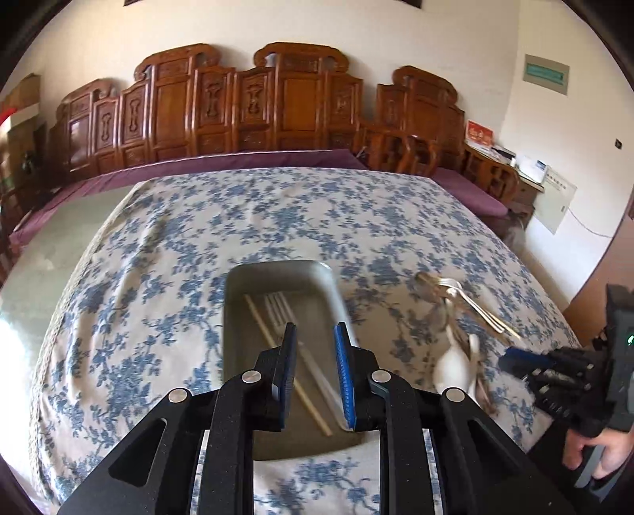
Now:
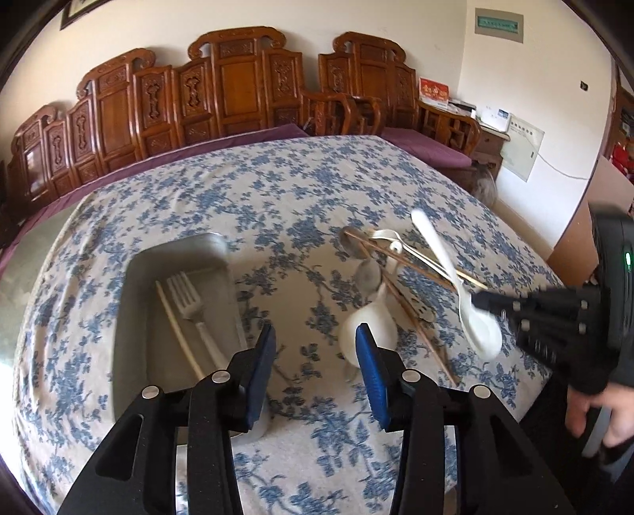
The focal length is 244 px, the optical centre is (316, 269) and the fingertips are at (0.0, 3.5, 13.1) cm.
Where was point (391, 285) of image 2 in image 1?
[453, 328]
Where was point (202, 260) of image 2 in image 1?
[300, 284]
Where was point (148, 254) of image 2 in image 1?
[249, 269]
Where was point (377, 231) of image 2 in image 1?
[442, 279]
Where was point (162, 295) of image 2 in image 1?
[254, 311]
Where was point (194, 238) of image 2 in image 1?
[299, 263]
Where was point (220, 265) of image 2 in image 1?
[316, 291]
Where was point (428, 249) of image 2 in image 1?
[479, 299]
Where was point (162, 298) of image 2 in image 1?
[254, 314]
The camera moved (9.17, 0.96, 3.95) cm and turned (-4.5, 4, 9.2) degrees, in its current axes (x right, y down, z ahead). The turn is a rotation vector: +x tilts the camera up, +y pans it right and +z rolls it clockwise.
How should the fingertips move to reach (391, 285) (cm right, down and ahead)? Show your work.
In image 1: (453, 328)
Lens distortion: too large to triangulate
Estimated depth ≈ 27.1 cm
Right of the camera ≈ 8.6 cm
Down from the camera ≈ 1.9 cm
From the fingertips = (right, down, depth) − fingertips = (8.6, 1.9, 27.1) − (0.0, 3.5, 13.1) = (8.6, -1.6, 14.0) cm
Is that point where the fingertips would close? no
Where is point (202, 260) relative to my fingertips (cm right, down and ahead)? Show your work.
In image 1: (300, 284)
Lens distortion: too large to triangulate
Estimated depth ≈ 26.5 cm
Right of the camera ≈ -13.4 cm
Down from the camera ≈ -1.1 cm
From the fingertips = (right, down, depth) − fingertips = (-13.4, -1.1, 26.5) − (0.0, 3.5, 13.1) = (-13.4, -4.6, 13.4) cm
Is that point where the fingertips would close? no
